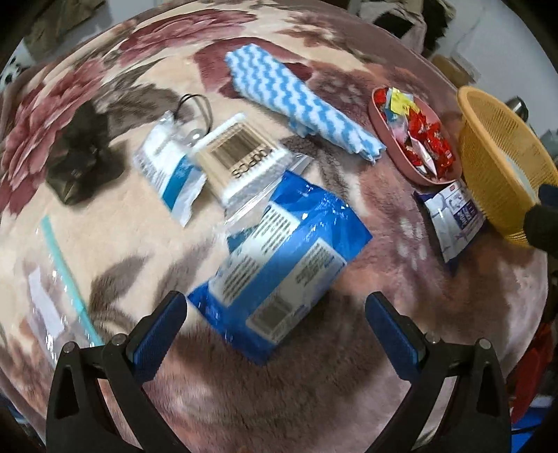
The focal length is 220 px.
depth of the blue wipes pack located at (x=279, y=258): 5.1 inches
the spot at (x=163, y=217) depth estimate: 7.0 inches
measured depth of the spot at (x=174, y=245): 6.8 inches
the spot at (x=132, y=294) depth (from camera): 6.3 inches
